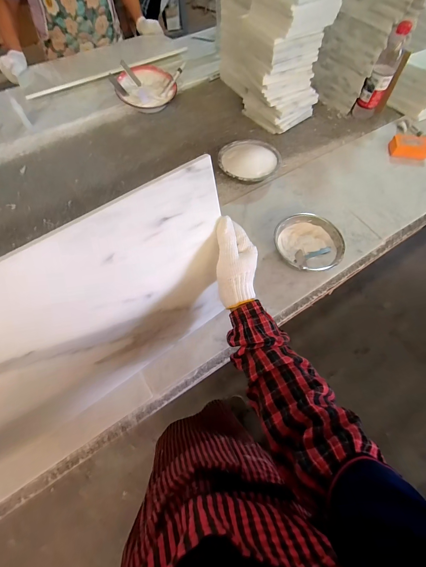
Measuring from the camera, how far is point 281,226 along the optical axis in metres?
0.568

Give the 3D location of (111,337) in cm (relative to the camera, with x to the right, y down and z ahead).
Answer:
(-15.3, 8.2, 38.3)

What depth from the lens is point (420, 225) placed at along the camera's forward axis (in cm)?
63.7

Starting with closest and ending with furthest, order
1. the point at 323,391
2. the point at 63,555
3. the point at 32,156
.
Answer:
the point at 323,391 → the point at 32,156 → the point at 63,555

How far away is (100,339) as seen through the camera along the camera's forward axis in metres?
0.373

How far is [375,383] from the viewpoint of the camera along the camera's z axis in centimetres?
123.7

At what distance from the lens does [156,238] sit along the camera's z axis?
13.11 inches

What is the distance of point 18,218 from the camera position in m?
0.646

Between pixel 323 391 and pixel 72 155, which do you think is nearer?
pixel 323 391

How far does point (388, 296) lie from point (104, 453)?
1.641 meters

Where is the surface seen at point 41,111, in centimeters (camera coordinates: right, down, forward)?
(-54.9, -55.1, 81.5)

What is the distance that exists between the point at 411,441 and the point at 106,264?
1475 mm

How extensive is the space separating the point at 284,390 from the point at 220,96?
97.4 centimetres

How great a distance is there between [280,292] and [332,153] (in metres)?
0.473

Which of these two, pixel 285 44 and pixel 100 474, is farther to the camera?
pixel 100 474

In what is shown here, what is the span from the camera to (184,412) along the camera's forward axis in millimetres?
1192

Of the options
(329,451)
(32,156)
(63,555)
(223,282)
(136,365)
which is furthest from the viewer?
(63,555)

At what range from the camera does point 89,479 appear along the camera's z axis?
1.069 meters

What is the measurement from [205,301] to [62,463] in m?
0.361

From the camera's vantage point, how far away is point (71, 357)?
14.49 inches

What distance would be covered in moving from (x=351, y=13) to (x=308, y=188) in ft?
1.610

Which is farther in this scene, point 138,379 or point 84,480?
point 84,480

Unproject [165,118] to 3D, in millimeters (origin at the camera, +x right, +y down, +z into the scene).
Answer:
(-154, -535, 824)
